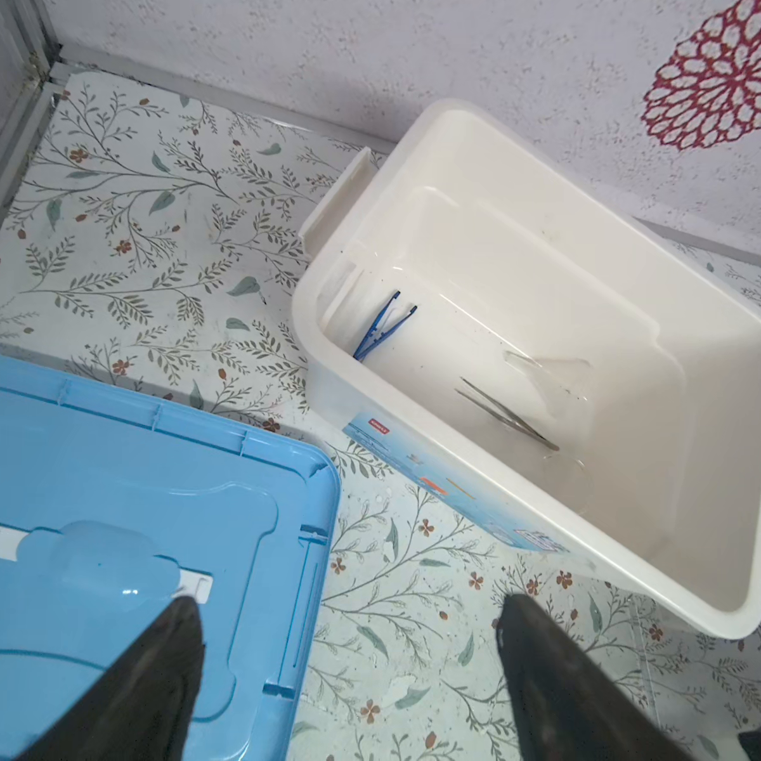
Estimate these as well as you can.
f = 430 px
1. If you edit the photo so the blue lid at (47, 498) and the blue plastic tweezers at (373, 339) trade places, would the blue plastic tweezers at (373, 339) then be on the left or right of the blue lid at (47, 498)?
left
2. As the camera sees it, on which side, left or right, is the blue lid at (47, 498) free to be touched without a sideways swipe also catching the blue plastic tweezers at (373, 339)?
left
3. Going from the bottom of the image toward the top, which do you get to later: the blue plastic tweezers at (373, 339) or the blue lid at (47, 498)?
the blue plastic tweezers
